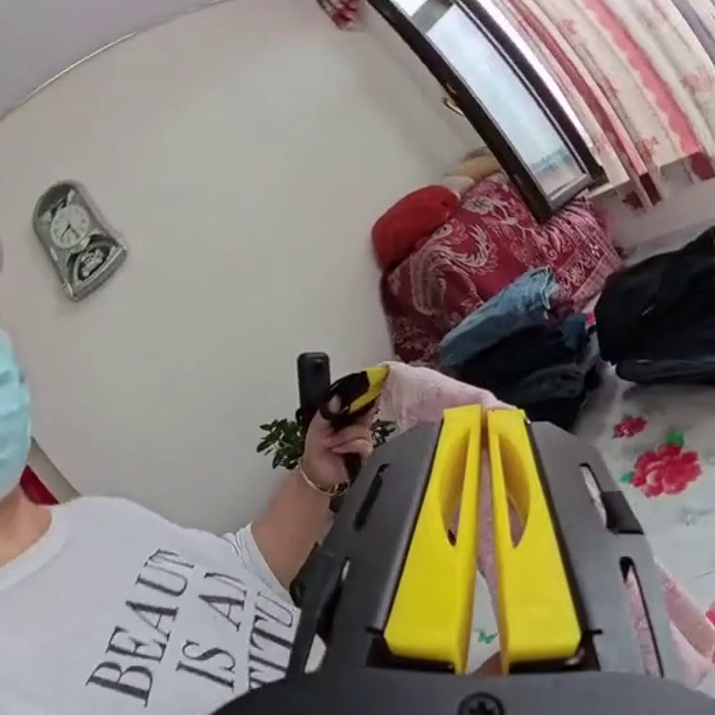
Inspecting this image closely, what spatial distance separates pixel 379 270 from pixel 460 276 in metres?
0.52

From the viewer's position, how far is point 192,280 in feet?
5.01

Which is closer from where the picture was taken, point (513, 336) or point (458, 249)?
point (513, 336)

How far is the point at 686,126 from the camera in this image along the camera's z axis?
111.6cm

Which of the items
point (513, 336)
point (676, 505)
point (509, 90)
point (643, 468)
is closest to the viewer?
point (676, 505)

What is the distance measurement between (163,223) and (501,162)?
144.5 centimetres

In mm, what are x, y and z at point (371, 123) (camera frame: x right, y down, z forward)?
(5, -1239, 1894)

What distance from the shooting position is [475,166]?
1764 millimetres

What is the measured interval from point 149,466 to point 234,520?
0.39 metres

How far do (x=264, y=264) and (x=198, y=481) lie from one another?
90.5cm

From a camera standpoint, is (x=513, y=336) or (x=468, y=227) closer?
(x=513, y=336)

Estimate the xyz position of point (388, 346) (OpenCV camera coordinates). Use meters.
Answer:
(0.146, -0.053, 1.829)

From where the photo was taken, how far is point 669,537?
465 mm

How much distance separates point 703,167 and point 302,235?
182.8 centimetres

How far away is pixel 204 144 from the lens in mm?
1574

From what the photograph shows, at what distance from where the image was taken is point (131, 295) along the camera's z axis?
1.43m

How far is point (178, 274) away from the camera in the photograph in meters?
1.51

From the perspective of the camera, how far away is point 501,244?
1490 millimetres

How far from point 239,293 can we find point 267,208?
1.301 ft

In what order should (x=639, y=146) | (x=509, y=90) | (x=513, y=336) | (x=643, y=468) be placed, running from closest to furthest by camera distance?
(x=643, y=468), (x=513, y=336), (x=639, y=146), (x=509, y=90)

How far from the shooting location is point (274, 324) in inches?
64.28

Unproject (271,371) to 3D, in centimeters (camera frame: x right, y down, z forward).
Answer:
(-35.6, 5.0, 160.1)
